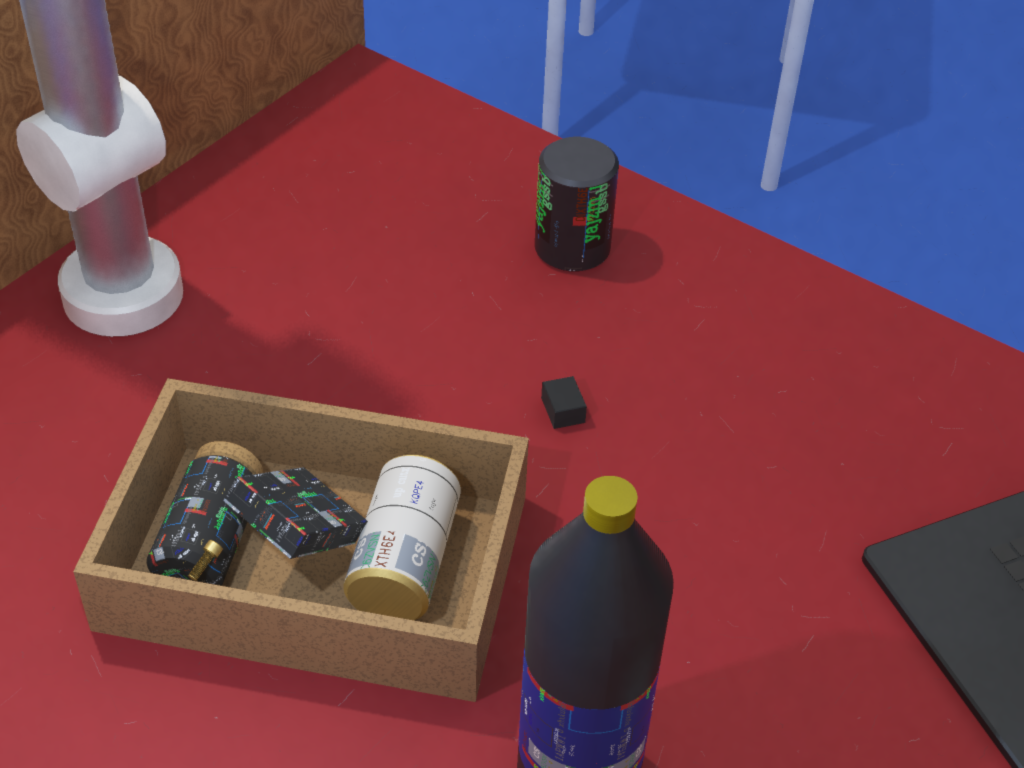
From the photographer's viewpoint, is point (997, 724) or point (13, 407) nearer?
point (997, 724)

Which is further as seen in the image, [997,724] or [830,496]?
[830,496]

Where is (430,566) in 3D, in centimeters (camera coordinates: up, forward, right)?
(-13.8, 116.5, -6.2)

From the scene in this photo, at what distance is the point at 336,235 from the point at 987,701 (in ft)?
2.425

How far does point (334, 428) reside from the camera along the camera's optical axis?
4.091ft

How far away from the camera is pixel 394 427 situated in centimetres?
123.2

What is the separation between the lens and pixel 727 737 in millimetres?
1129

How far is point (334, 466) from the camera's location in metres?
1.282

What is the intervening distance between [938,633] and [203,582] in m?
0.563

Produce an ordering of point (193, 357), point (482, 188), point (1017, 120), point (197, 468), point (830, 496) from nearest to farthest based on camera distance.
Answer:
point (197, 468), point (830, 496), point (193, 357), point (482, 188), point (1017, 120)

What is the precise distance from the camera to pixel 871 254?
249.9 cm

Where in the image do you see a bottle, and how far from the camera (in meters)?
[593, 637], 0.907 meters

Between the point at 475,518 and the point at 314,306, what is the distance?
293 millimetres

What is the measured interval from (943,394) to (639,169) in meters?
1.322

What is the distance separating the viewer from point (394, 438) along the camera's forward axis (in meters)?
1.241

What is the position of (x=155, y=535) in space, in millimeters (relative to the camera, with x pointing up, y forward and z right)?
(-122, 1238, -286)

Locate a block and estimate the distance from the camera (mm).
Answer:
(563, 402), 1326 mm

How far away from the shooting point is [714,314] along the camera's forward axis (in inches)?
56.69

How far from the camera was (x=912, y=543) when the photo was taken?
4.080ft
